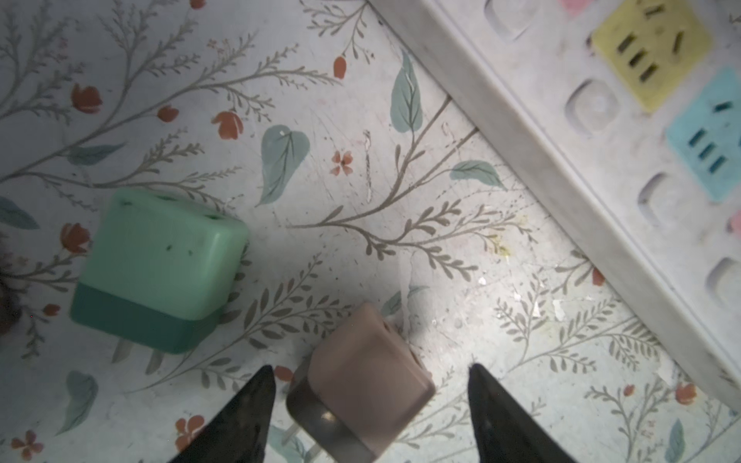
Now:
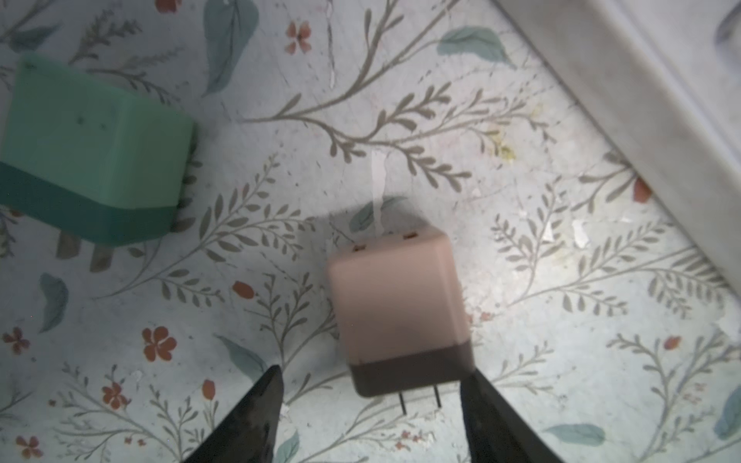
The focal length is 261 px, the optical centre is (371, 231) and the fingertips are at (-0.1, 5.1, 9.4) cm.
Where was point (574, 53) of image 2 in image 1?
[550, 192]
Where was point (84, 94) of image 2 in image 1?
[175, 225]
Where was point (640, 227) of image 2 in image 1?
[599, 303]
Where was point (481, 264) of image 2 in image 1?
[487, 338]
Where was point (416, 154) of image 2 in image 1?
[435, 253]
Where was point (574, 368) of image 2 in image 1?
[562, 417]
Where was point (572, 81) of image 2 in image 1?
[546, 203]
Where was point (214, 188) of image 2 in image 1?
[261, 283]
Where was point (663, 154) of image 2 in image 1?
[612, 261]
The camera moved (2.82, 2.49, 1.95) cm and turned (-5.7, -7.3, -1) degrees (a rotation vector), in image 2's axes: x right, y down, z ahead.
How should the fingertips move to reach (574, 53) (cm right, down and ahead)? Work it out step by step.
In image 1: (550, 192)
Lens distortion: small
Without the rotation = (550, 192) rotated by (5.7, 7.3, 1) degrees = (610, 163)
Shift in y = 163 - 53 = 110 px
Pixels from centre = 163 - 231 = -68 px
Depth = (focal length * move down - pixels from centre * move ahead) / shift = (261 * 2.49 - (-68) * 1.95) / 110 = (649.89 - (-132.6)) / 110 = 782.49 / 110 = 7.1 cm
Right of the camera ~ 5.6 cm
Down from the camera ~ -4.6 cm
Offset = (right, down, depth) - fingertips = (5.6, -4.6, 7.1) - (-0.1, 5.1, 9.4) = (5.7, -9.7, -2.3) cm
Between the fingers? no
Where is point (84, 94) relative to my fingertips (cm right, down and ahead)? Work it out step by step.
In image 1: (175, 225)
Lens distortion: small
Without the rotation = (175, 225) rotated by (5.7, 7.3, 1) degrees = (222, 197)
Shift in x = 222 - 84 = 138 px
Pixels from centre = 222 - 371 = -149 px
Depth = (focal length * move right - pixels from centre * move ahead) / shift = (261 * 2.82 - (-149) * 1.95) / 138 = (736.02 - (-290.55)) / 138 = 1026.57 / 138 = 7.4 cm
Right of the camera ~ -8.1 cm
Down from the camera ~ -3.7 cm
Offset = (right, down, depth) - fingertips = (-8.1, -3.7, 7.4) - (-0.1, 5.1, 9.4) = (-8.0, -8.8, -2.0) cm
Between the fingers? no
